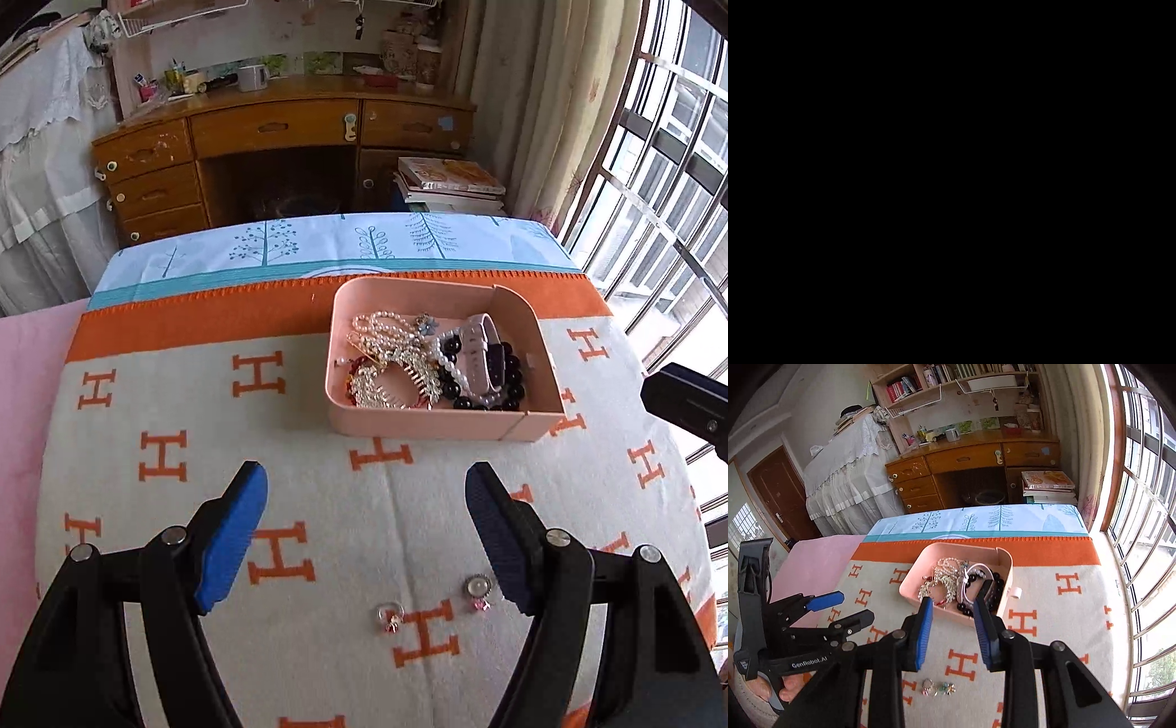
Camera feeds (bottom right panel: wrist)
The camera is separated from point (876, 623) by 12.0 inches.
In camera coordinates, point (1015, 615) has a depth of 9.7 inches.
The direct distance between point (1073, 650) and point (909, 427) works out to 69.4 inches.
